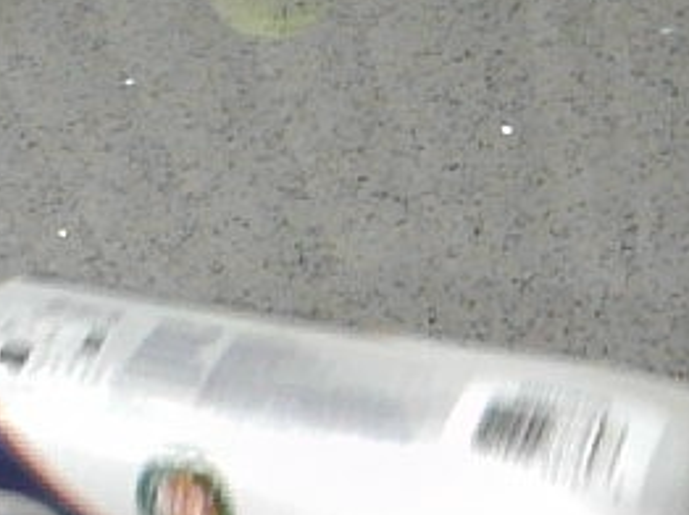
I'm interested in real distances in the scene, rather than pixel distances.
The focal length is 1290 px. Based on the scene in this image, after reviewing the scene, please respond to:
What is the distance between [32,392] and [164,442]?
0.141 ft

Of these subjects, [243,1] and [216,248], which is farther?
[243,1]

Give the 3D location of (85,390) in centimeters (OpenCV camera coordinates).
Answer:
(-6.4, 3.3, 32.0)

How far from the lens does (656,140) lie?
0.445 meters

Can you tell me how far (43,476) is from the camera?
0.322 m

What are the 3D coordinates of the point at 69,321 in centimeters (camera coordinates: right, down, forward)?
(-7.2, 1.7, 33.8)

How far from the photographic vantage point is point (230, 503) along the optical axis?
29.5cm

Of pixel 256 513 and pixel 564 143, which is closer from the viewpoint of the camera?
pixel 256 513

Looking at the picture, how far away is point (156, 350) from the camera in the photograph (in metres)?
0.321

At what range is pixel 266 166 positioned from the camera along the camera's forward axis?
49.6 cm

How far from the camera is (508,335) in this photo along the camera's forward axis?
0.395 metres

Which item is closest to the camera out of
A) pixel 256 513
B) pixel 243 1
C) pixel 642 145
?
pixel 256 513

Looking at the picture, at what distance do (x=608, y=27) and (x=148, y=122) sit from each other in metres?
0.188

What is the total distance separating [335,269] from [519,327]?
0.074 meters

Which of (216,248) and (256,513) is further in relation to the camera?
(216,248)

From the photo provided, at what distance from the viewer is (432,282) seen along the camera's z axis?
1.385 feet

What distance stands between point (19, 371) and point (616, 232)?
19.4 cm

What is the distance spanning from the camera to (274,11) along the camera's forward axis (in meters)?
0.580

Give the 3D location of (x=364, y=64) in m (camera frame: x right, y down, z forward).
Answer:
(0.008, -0.077, 0.530)

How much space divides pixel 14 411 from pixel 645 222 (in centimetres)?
20.7

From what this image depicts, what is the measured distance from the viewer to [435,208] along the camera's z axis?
45.0cm

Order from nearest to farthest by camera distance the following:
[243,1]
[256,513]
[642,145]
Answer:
[256,513], [642,145], [243,1]

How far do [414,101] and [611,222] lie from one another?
0.367 feet
